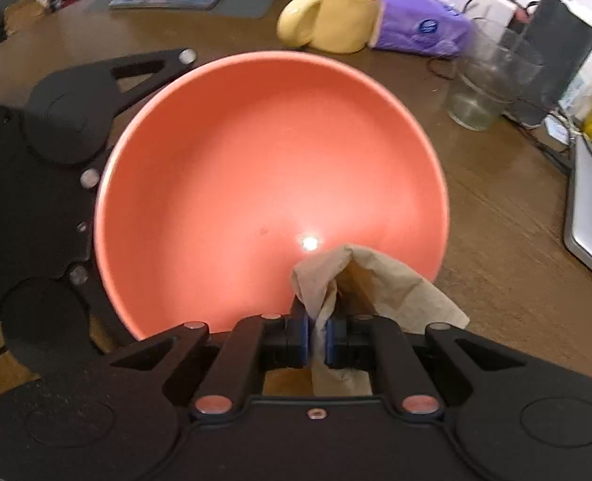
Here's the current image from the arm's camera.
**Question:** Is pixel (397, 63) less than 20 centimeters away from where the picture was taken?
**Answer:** No

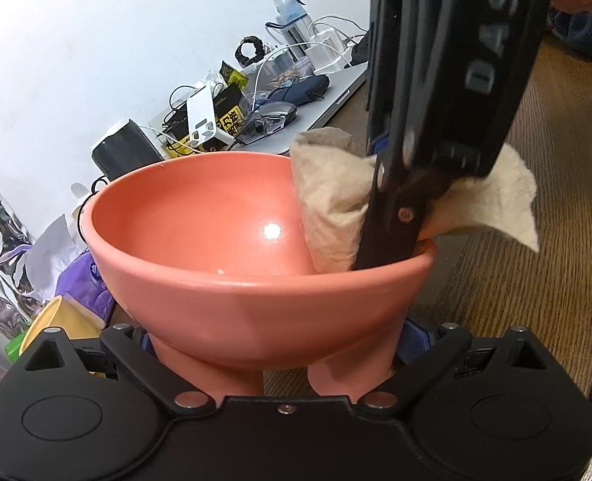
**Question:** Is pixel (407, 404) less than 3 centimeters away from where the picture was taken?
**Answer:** No

